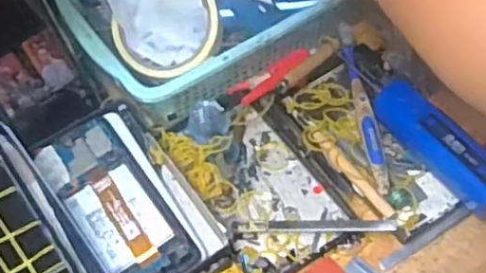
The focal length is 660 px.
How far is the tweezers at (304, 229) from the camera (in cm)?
52.6
